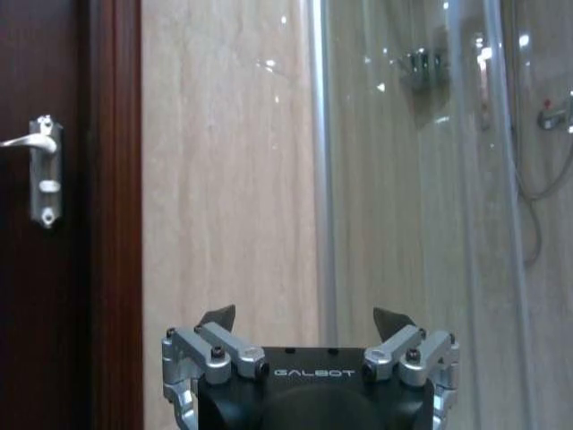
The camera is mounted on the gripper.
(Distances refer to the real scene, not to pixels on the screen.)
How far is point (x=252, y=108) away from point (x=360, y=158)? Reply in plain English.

Measured point to point, point (x=252, y=108) and point (x=360, y=158) are 30.8 centimeters apart.

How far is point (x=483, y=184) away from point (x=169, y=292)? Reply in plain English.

Measured point to point, point (x=483, y=184) and point (x=169, y=292) are 64.7 centimeters apart.

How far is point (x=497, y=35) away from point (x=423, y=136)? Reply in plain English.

Measured point to point, point (x=497, y=35) and point (x=423, y=136) are 20.4 centimeters apart.

